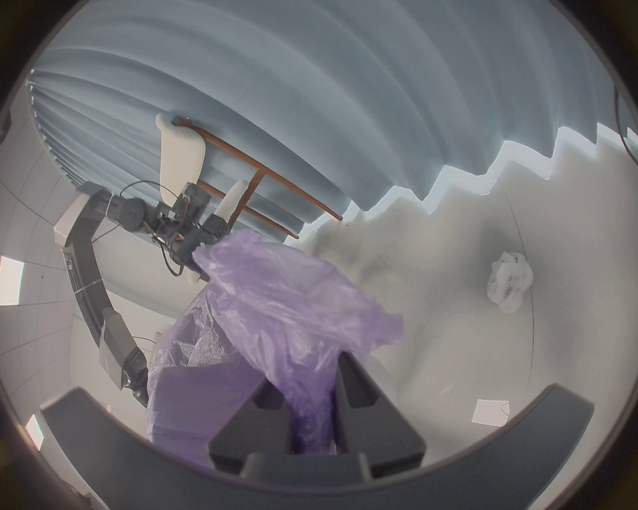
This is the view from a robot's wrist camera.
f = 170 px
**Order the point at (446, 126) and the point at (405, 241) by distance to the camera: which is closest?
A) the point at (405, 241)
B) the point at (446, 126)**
B) the point at (446, 126)

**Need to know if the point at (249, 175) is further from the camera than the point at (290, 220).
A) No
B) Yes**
A) No

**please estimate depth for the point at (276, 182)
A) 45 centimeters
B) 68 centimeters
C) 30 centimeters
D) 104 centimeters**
B) 68 centimeters

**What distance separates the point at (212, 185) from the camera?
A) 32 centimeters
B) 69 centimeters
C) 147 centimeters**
B) 69 centimeters

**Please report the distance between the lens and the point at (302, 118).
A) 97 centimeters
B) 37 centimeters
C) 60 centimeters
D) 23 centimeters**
B) 37 centimeters

